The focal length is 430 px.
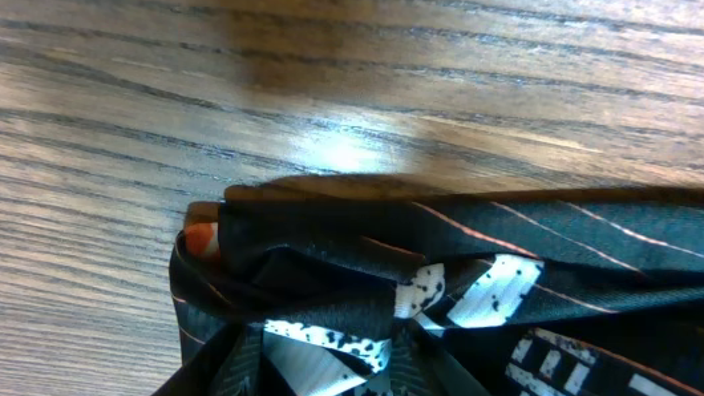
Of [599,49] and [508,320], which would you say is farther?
[508,320]

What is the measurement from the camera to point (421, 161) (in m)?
0.081

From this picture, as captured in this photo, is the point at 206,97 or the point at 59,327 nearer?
the point at 206,97

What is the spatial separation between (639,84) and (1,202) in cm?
12.3

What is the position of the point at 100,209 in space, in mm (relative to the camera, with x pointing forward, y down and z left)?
(87, 2, 53)

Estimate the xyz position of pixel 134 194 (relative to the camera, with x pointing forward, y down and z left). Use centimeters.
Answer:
(8.5, -0.1, 4.4)

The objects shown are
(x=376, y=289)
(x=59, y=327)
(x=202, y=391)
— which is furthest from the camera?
(x=59, y=327)

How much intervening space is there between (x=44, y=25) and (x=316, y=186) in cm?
5.3

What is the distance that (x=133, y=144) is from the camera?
0.255 feet

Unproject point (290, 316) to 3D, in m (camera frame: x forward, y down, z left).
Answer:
(0.082, 0.022, 0.012)

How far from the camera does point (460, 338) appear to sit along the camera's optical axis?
0.097m

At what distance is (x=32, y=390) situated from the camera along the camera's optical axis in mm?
134

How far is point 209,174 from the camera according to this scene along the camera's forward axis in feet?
0.271

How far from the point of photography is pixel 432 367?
7.1 cm

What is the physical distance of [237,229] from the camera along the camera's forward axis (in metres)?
0.085

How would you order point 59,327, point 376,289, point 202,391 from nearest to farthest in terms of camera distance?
point 202,391, point 376,289, point 59,327

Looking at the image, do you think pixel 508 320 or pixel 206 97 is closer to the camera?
pixel 206 97

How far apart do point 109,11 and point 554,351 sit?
10.5cm

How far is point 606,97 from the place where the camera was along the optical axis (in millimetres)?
74

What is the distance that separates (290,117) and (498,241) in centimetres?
4.8

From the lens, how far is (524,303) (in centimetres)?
9.1

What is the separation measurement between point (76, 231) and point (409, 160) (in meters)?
0.074

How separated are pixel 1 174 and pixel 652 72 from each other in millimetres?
120
